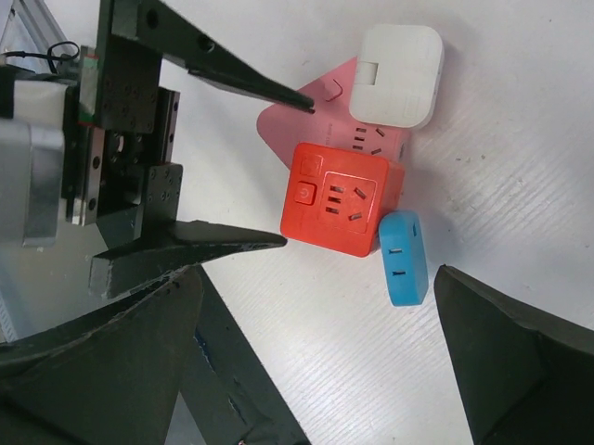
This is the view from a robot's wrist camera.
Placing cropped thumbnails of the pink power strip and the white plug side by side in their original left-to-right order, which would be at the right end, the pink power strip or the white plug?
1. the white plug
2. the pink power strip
1. the white plug
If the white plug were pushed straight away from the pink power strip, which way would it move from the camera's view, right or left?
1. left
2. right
2. right
